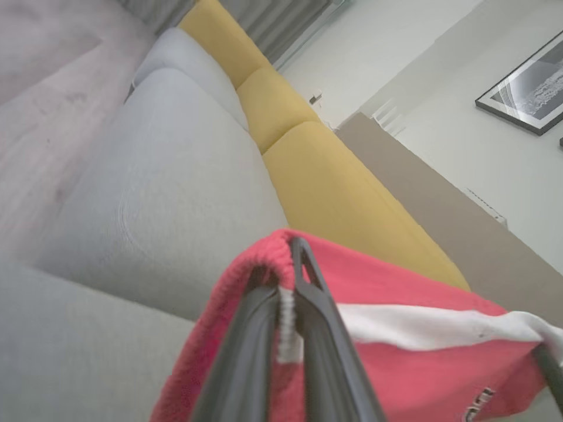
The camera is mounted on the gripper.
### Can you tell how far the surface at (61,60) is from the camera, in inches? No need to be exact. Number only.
48

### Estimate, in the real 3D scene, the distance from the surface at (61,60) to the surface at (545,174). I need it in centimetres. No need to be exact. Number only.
199

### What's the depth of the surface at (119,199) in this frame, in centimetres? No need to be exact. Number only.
45

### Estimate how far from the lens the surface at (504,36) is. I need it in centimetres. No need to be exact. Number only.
151

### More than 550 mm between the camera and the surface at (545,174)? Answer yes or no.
Yes.

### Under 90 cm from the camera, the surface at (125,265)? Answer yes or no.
Yes.

